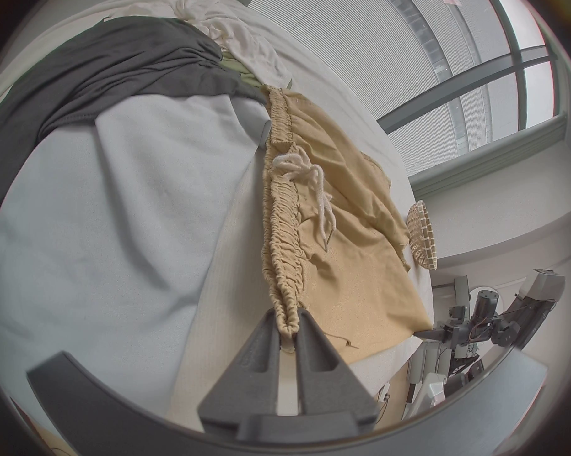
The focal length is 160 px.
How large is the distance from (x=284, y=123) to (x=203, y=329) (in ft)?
0.747

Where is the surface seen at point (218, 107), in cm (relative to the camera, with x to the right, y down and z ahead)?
(-6.6, -12.0, 13.1)

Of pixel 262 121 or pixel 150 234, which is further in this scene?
pixel 262 121

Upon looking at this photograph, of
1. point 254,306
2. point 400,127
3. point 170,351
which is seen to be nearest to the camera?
point 170,351

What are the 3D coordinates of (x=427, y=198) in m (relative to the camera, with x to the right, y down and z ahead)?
(1.619, -0.330, 1.473)

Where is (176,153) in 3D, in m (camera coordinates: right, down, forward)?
(-0.083, -0.056, 0.102)

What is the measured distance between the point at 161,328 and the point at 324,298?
147 mm

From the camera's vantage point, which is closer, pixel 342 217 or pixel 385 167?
pixel 342 217

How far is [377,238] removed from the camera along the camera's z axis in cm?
25.6

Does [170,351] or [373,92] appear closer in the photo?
[170,351]

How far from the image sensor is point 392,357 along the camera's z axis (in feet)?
0.866

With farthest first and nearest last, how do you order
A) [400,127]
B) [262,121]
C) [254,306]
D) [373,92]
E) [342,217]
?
[400,127], [373,92], [342,217], [262,121], [254,306]

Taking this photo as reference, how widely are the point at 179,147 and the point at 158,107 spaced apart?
0.042 m

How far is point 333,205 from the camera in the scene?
8.09 inches

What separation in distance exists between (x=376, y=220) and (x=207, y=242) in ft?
0.843

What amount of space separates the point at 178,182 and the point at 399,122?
1555mm

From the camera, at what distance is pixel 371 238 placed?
0.243 meters

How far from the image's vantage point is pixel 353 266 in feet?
0.693

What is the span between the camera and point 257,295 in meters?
0.135

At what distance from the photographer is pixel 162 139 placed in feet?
0.304

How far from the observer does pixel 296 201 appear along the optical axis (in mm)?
147

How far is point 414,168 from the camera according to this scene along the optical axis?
1.362 metres

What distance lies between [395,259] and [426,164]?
174.6 centimetres
